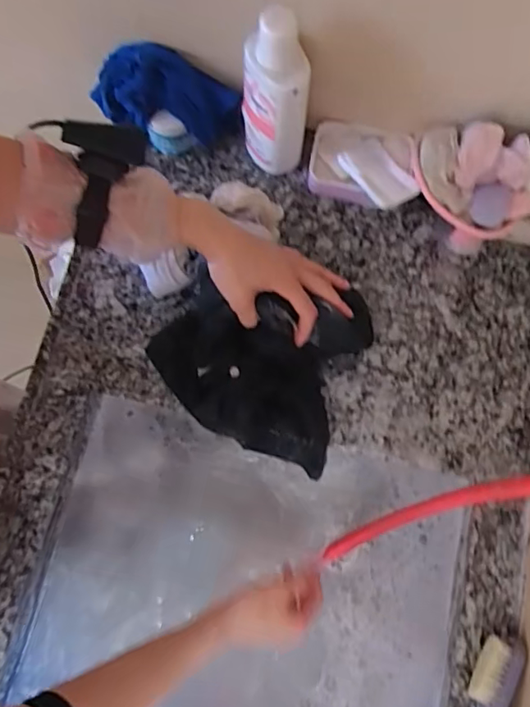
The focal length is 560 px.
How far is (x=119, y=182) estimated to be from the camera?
0.49m

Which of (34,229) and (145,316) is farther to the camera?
(145,316)

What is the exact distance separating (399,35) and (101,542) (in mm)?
714

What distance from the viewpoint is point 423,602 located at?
2.369ft

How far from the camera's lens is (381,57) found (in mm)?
627

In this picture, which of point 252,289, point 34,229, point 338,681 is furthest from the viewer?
point 338,681

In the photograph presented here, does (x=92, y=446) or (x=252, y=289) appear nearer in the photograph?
(x=252, y=289)

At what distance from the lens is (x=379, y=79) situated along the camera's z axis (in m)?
0.66

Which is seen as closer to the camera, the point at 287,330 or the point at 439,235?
the point at 287,330

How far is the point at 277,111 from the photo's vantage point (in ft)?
2.00

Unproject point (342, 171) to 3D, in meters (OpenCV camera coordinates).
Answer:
(0.098, -0.231, 0.704)

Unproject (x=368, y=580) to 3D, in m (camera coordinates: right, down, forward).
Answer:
(0.136, 0.296, 0.725)

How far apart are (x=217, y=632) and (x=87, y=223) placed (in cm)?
40.0

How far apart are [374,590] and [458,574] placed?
0.11m

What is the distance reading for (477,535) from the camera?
0.62 m

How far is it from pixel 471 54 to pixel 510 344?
330mm

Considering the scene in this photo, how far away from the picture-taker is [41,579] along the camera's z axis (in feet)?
2.35

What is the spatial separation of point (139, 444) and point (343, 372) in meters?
0.31

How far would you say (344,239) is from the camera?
2.333 ft

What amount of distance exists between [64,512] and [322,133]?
611 millimetres

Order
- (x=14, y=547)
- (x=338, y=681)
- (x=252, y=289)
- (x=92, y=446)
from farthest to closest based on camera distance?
1. (x=92, y=446)
2. (x=338, y=681)
3. (x=14, y=547)
4. (x=252, y=289)

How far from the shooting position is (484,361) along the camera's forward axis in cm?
67.4

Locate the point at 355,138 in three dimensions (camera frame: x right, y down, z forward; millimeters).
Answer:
(119, -284, 732)
